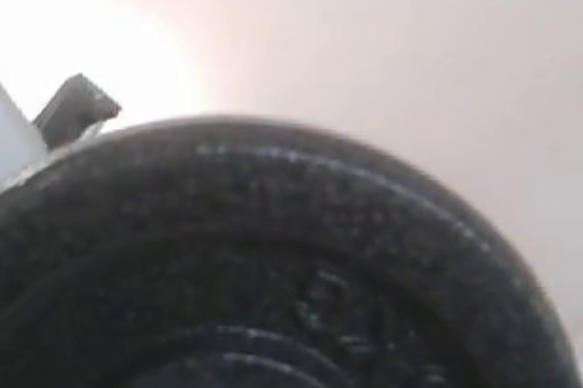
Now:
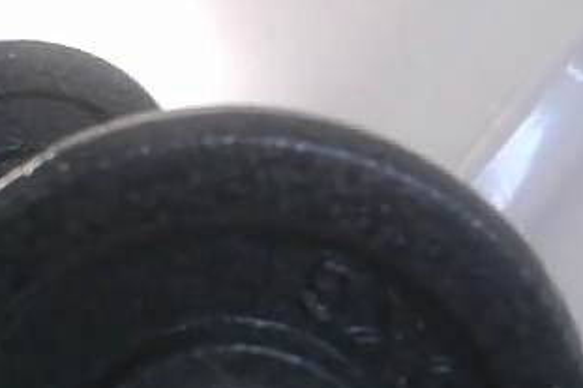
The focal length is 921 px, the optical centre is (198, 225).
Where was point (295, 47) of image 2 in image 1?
hidden
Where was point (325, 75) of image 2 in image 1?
hidden
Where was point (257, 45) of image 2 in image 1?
hidden
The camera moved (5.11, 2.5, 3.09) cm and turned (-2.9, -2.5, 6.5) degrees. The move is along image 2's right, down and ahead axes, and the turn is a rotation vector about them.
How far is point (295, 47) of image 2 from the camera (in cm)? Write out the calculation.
In image 1: hidden, so can't triangulate
Estimated depth ≈ 34.2 cm
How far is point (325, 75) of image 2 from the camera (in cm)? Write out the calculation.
In image 1: hidden, so can't triangulate
Estimated depth ≈ 32.2 cm
